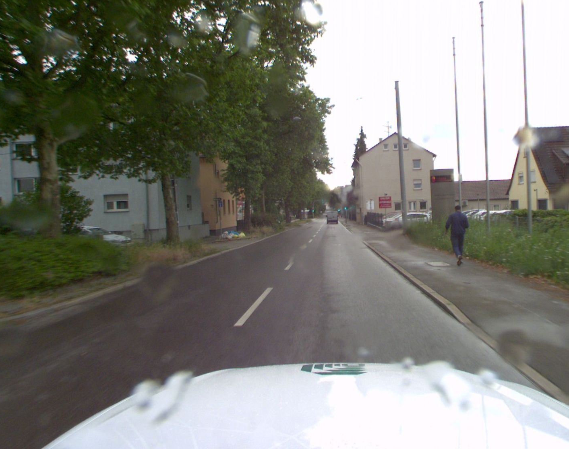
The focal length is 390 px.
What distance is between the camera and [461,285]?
7425 mm

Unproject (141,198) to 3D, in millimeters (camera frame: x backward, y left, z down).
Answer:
(-27460, 9421, -1736)

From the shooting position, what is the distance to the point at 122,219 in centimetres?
2768

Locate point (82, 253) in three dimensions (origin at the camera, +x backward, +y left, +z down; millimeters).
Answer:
(-9039, 4295, 616)

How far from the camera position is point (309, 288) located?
27.7 feet

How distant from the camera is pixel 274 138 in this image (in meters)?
31.9

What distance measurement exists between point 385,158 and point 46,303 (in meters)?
51.2

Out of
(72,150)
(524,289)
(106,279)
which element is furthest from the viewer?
(72,150)

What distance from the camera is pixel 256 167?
2536 cm

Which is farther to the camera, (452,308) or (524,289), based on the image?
(524,289)

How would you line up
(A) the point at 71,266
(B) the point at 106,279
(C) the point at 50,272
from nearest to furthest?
1. (C) the point at 50,272
2. (A) the point at 71,266
3. (B) the point at 106,279

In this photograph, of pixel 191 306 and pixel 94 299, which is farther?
pixel 94 299

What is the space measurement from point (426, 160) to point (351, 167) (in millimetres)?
15408

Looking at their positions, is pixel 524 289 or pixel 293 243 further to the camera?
pixel 293 243

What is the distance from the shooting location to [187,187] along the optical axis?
32771 mm

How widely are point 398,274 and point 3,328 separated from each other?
310 inches

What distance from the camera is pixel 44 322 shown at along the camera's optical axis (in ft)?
21.1

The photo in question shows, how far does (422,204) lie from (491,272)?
53.8 m

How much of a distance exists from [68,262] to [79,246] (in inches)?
26.4

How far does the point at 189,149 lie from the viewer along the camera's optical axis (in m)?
18.1

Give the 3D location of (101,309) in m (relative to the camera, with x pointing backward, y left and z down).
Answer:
(-7.18, 3.10, 1.45)

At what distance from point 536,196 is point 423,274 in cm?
3704

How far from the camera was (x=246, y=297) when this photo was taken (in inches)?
303
